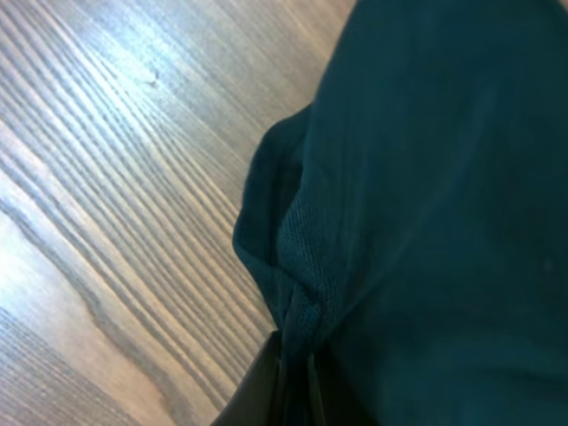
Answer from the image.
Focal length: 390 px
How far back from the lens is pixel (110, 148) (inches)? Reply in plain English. From the lens, pixel (110, 148) is about 10.3 inches away.
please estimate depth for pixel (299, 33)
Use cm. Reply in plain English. Pixel (299, 33) lies at roughly 29.0 centimeters from the camera.
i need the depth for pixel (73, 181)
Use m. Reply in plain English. In camera coordinates, pixel (73, 181) has a depth of 0.257 meters.
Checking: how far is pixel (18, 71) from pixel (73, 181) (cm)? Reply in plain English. Pixel (73, 181) lies at a distance from pixel (18, 71) of about 7.7 centimeters.
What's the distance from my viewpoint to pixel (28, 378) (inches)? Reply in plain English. Measured from the camera, pixel (28, 378) is 9.9 inches away.
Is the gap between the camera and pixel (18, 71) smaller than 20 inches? Yes.
